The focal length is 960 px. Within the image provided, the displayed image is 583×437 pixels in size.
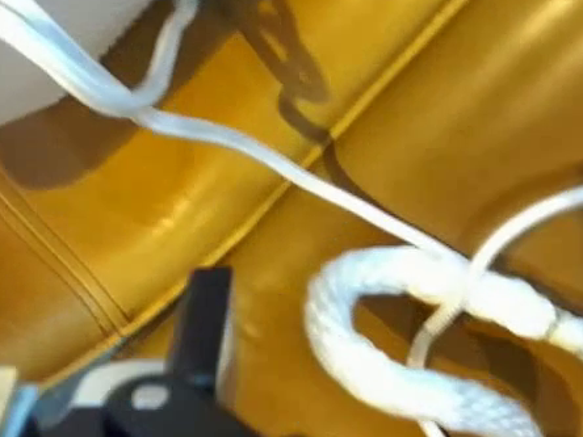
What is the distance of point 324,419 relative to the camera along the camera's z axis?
0.430 m

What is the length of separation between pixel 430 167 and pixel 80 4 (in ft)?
0.488

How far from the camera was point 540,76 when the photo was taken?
14.30 inches

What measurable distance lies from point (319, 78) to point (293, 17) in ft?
0.086

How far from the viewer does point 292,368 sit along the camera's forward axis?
0.429 m

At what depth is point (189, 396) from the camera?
0.377 ft

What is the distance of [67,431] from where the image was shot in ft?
0.383

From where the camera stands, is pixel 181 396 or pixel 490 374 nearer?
pixel 181 396

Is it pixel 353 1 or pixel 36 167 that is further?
pixel 36 167

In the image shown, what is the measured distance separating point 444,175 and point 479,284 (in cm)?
4.6

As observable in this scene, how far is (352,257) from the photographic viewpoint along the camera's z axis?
15.32 inches

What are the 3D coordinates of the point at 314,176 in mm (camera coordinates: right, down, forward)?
(10, -18, 401)

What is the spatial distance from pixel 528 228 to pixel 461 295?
38 millimetres

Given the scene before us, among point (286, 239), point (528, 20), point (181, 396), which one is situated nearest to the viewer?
point (181, 396)

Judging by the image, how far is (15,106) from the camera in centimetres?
39.2

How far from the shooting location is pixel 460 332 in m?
0.398

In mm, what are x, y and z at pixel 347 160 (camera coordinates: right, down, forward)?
(23, -24, 398)
